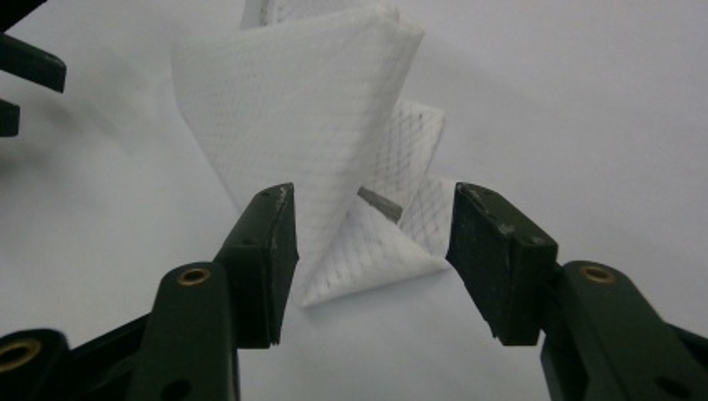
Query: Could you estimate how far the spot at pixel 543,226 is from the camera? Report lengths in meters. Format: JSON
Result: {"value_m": 0.176}
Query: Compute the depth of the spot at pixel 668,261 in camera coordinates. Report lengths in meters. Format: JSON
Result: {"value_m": 0.157}
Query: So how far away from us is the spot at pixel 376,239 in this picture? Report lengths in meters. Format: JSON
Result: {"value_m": 0.173}
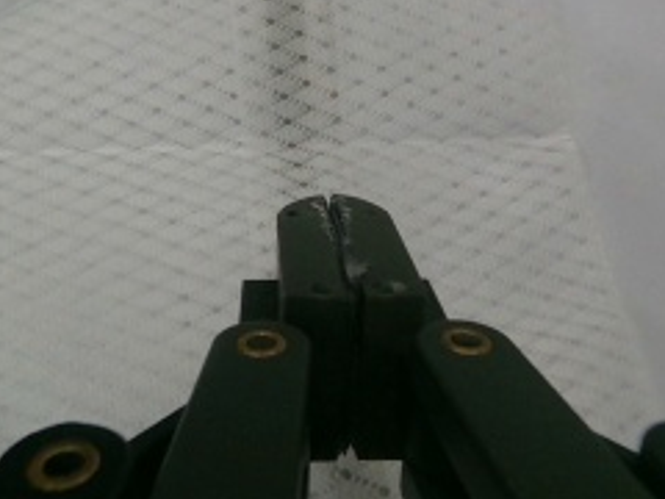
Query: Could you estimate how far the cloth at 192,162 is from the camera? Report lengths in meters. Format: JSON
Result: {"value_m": 0.154}
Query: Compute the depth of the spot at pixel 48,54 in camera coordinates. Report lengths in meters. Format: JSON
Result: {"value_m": 0.147}
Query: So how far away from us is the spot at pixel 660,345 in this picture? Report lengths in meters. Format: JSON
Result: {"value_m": 0.146}
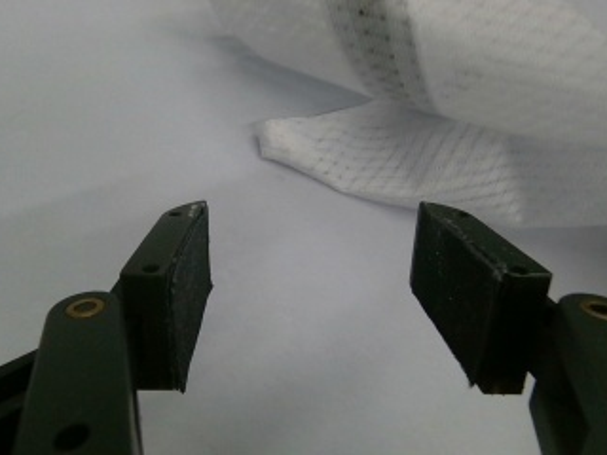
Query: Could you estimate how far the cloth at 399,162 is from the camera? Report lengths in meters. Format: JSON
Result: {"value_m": 0.202}
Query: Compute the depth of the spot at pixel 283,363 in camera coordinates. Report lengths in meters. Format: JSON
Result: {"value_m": 0.145}
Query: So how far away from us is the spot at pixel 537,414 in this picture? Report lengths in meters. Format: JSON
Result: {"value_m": 0.074}
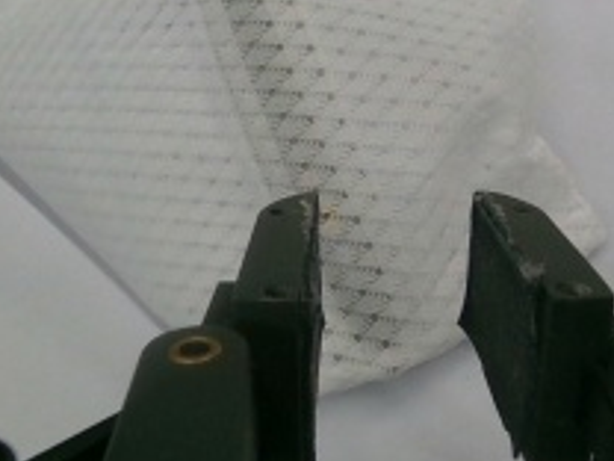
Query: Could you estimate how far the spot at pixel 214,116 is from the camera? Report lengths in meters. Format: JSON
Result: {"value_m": 0.187}
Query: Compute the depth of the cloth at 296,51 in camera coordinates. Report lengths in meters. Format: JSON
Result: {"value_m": 0.183}
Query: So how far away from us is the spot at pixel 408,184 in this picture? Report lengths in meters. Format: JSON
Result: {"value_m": 0.175}
